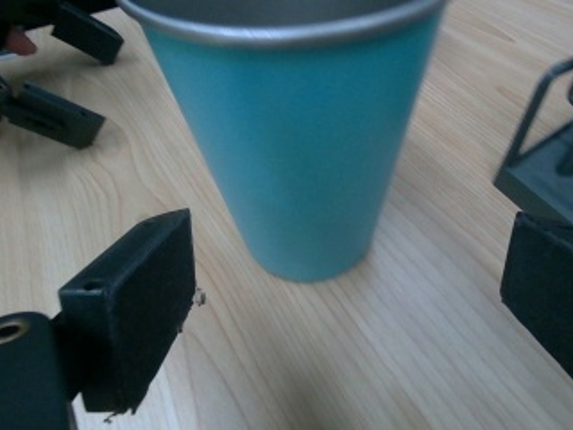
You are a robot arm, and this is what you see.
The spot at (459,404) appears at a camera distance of 12.8 centimeters.
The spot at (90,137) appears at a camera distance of 22.4 centimeters.
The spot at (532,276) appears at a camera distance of 7.9 centimeters.
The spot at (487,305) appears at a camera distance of 14.9 centimeters.
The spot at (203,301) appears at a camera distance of 15.9 centimeters.
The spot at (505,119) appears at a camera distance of 21.8 centimeters.
